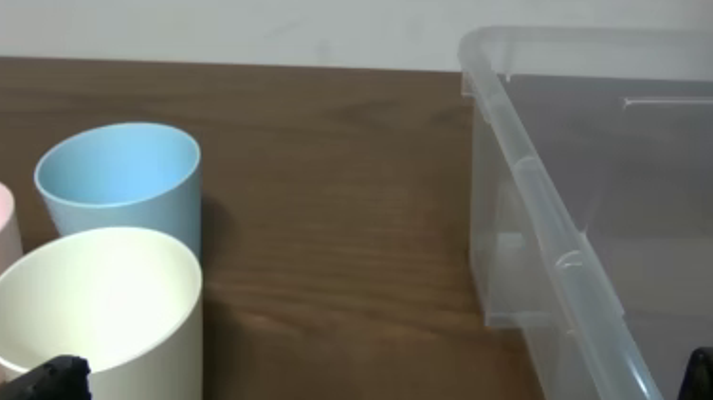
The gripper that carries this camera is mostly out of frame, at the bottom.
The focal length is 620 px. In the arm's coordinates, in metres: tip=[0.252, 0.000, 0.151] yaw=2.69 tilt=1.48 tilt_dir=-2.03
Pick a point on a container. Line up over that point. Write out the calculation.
Container: at (662, 137)
Where the gripper would land: below the picture
Error right in the picture ≈ 0.168 m
Error up in the picture ≈ 0.244 m
Picture right, in the arm's axes = (cos(yaw), sin(yaw)) = (cos(2.69), sin(2.69)) = (-0.900, 0.436)
Picture up, in the arm's axes = (-sin(yaw), cos(yaw)) = (-0.436, -0.900)
Move = error right · picture right + error up · picture up = 0.168 · (-0.900, 0.436) + 0.244 · (-0.436, -0.900) = (-0.258, -0.146) m
New position = tip + move = (0.252, 0.000) + (-0.258, -0.146) = (-0.006, -0.146) m
Length of the move = √((-0.258)² + (-0.146)²) = 0.296 m
Lined up already (within 0.02 m)? 0.296 ≥ 0.02, so no
